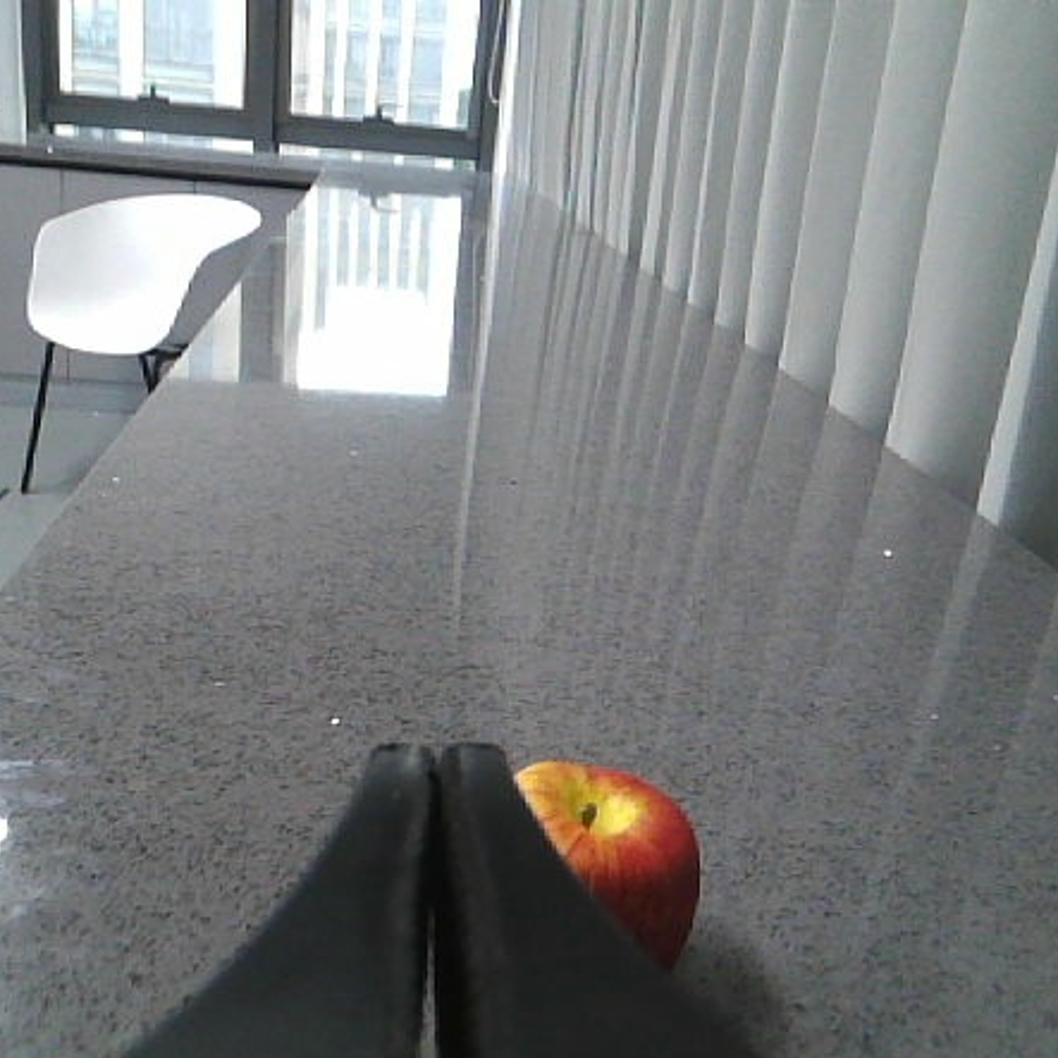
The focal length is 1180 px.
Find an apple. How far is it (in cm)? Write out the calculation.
Position in the image: (624, 837)
Endpoints: (550, 759), (693, 910)
Size in the image = sqrt((693 - 550)**2 + (910 - 759)**2) = 208 px
Physical size ~ 6.4 cm
Distance = focal length * physical size / size in the image = 1180 * 6.4 / 208 = 36.3 cm
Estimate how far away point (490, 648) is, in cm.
61.6
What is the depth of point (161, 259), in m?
2.682
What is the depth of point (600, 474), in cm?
91.8
